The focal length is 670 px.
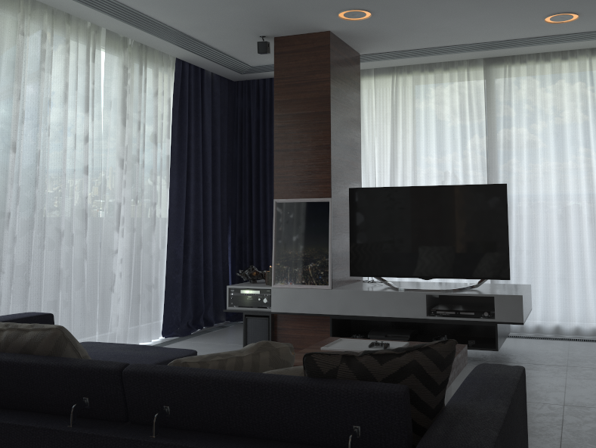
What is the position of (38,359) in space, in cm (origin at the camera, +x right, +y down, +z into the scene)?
(-78, 40, 209)

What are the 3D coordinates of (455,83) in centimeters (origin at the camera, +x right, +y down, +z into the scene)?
(154, -136, 636)

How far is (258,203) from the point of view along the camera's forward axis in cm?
710

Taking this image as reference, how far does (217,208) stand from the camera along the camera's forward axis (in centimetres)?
688

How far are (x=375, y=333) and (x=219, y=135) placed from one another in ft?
9.35

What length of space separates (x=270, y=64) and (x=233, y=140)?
111 centimetres

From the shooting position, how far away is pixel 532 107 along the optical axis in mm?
5995

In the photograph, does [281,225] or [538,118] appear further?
[538,118]

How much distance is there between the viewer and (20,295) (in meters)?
4.59

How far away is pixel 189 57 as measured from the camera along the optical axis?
6142 mm

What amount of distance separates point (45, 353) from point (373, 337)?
3.25 metres

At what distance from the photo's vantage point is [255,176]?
7054 millimetres

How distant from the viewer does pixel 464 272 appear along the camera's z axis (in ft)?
16.4

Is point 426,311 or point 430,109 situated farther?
point 430,109

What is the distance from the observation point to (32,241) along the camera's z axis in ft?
15.2

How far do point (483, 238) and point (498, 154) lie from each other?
5.10ft

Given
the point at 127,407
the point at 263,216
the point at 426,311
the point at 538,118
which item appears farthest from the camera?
the point at 263,216

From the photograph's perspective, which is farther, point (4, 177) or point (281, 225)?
point (281, 225)

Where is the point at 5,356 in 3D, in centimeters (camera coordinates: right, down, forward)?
(-90, 40, 214)

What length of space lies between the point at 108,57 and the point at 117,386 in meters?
3.96

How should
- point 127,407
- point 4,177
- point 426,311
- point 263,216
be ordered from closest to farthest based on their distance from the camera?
1. point 127,407
2. point 4,177
3. point 426,311
4. point 263,216

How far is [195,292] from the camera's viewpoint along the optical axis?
6.57m

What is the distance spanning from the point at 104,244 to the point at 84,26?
170 cm
